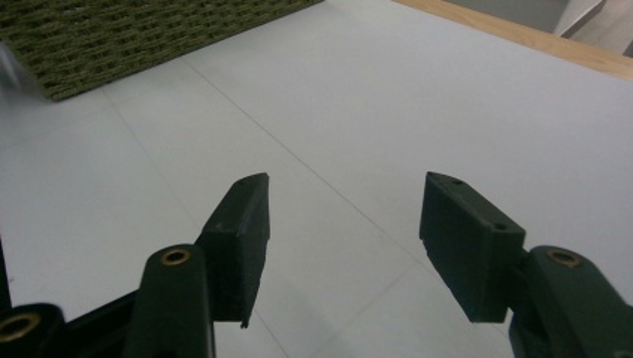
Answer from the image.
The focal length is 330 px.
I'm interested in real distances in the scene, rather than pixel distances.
The spot at (276, 193) and the spot at (478, 258) are 17.7 centimeters apart.
Relative to the camera, the spot at (208, 97) sits at a depth of 32.4 centimeters.
Of the spot at (276, 193) and the spot at (503, 337), the camera is farther from the spot at (276, 193).
The range from the camera to the spot at (394, 331) is 17.2 centimeters.
distance from the spot at (503, 337) to the spot at (30, 276) is roughly 27.9 centimeters
The camera's distance to the spot at (196, 197) is greater than its distance to the spot at (478, 258) by 16.5 centimeters.
From the lens, the spot at (30, 276) is about 20.2 centimeters away.
